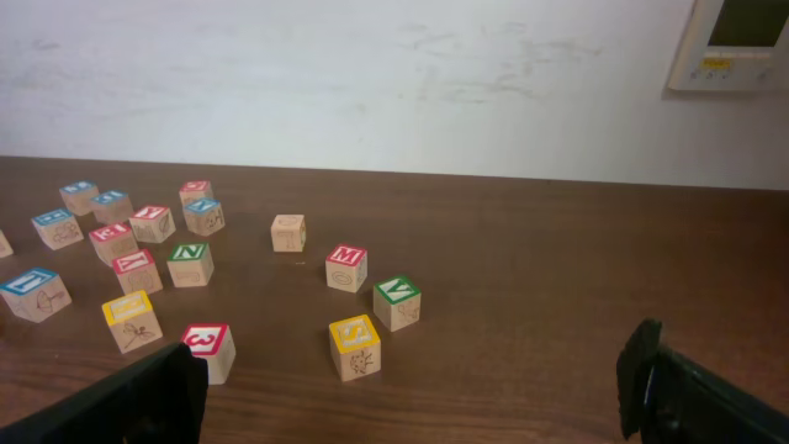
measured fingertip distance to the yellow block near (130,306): 29.7 cm.
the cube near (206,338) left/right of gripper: Left.
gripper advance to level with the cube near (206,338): 15.0 cm.
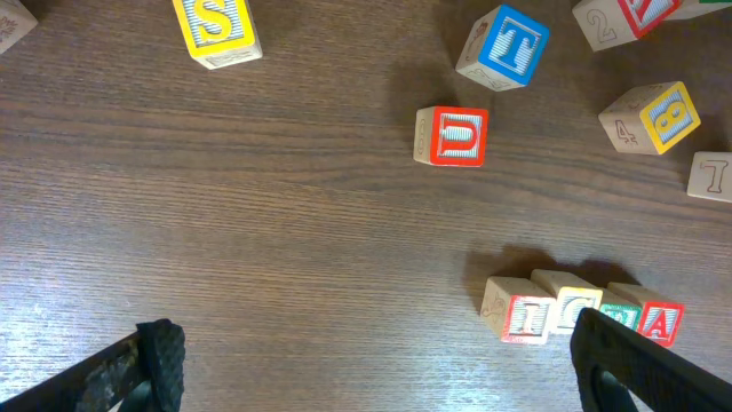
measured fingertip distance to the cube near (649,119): 21.1 cm.
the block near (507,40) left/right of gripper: Right.
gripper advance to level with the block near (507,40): 13.3 cm.
